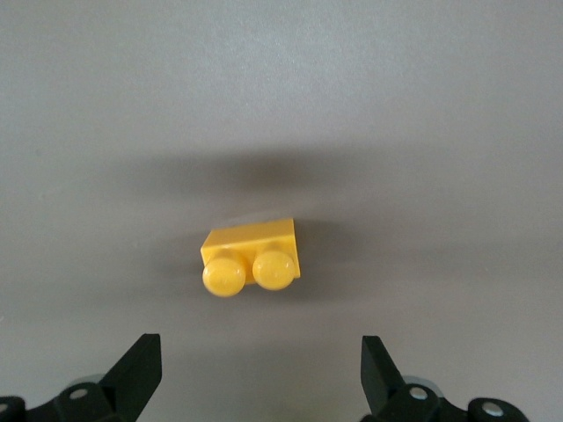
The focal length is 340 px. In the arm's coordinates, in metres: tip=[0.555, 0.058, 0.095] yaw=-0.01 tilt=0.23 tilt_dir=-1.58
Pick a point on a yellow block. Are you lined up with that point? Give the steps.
Yellow block: pixel (249, 254)
Where the gripper would land: (267, 282)
Offset right in the image ≈ -0.013 m
Offset up in the image ≈ 0.013 m
Image right, in the arm's axes = (cos(yaw), sin(yaw)) = (cos(-0.01), sin(-0.01)) = (1.000, -0.010)
Image up, in the arm's axes = (-sin(yaw), cos(yaw)) = (0.010, 1.000)
Move = offset right × image right + offset up × image up = -0.013 × (1.000, -0.010) + 0.013 × (0.010, 1.000) = (-0.013, 0.013) m
Target = tip + move = (0.555, 0.058) + (-0.013, 0.013) = (0.542, 0.071) m
Distance to move = √((-0.013)² + 0.013²) = 0.018 m
Lined up (within 0.02 m)? 0.018 < 0.02, so yes
